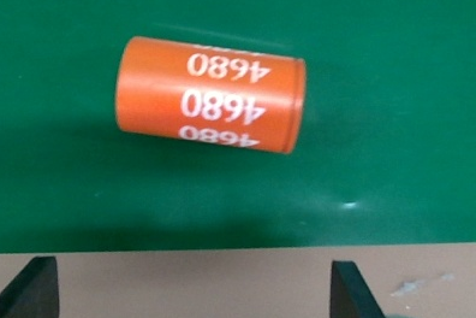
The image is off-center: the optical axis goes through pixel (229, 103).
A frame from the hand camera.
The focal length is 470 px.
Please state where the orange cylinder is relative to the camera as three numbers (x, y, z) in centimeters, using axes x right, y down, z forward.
[-1.0, -0.4, 19.6]
